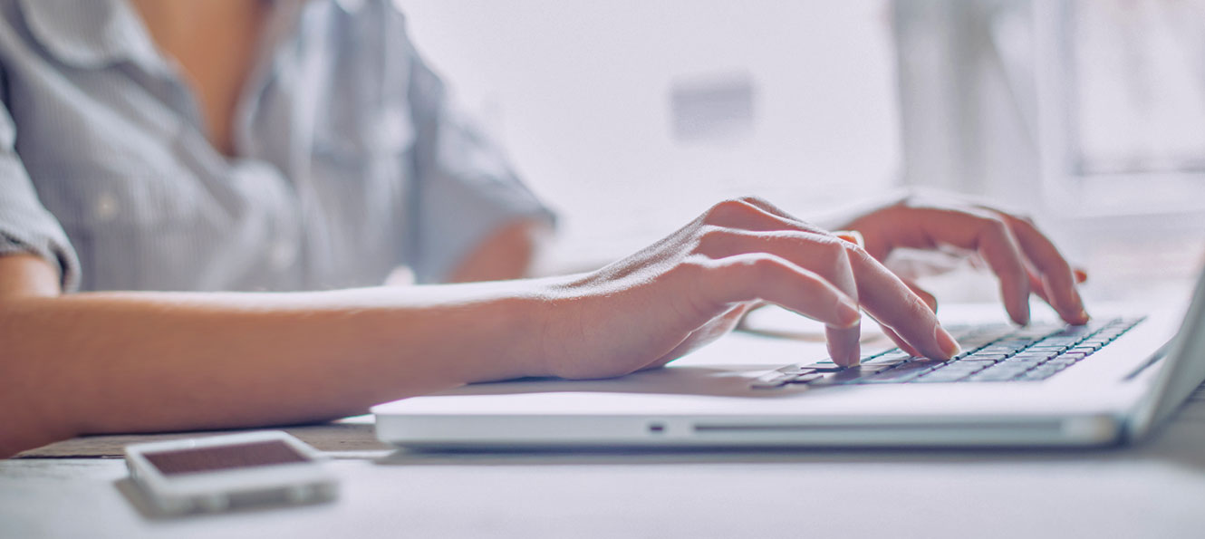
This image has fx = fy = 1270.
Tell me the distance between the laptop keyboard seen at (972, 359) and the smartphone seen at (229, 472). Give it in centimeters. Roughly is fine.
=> Approx. 40 cm.
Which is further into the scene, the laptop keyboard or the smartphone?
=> The laptop keyboard.
